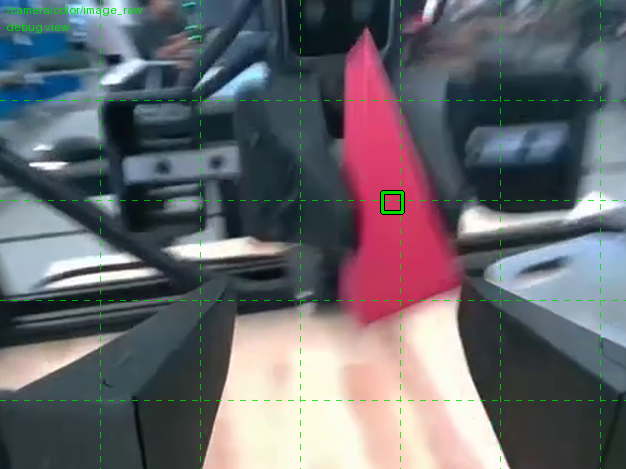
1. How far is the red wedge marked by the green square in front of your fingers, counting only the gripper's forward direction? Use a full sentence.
In the gripper's forward direction, the gap from the tips to the red wedge marked by the green square measures 0.7 centimeters.
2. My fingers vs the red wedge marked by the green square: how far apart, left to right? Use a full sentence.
To be in line with the red wedge marked by the green square, the fingertips should slide 1.0 centimeters to the right.
